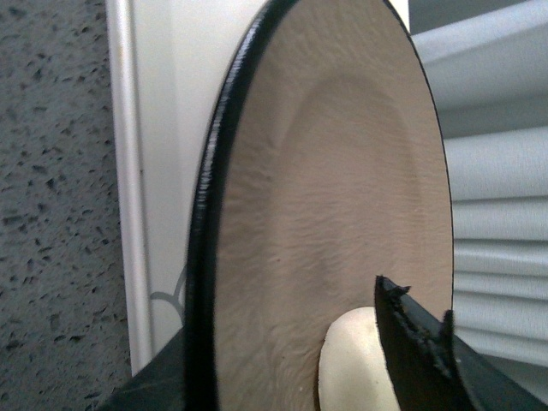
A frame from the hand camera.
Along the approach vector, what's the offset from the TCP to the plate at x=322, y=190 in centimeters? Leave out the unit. 4
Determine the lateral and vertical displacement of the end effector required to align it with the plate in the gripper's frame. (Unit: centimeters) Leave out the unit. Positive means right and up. 1, 1
